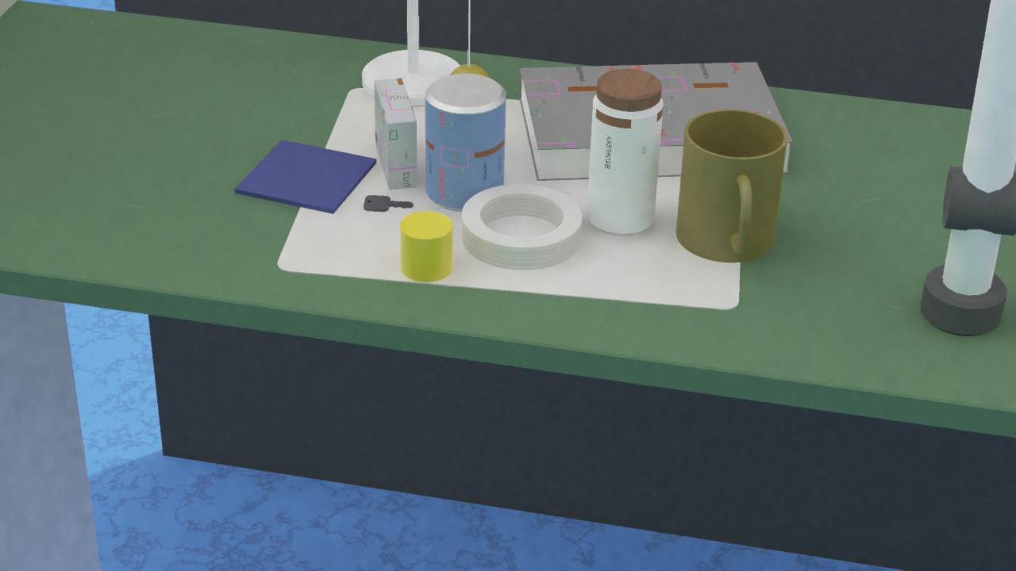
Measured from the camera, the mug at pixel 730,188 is 1.61 meters away.
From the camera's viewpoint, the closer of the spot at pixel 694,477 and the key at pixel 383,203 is the key at pixel 383,203.
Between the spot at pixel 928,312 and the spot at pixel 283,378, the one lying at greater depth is the spot at pixel 283,378.
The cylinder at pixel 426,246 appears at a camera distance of 1.59 meters.
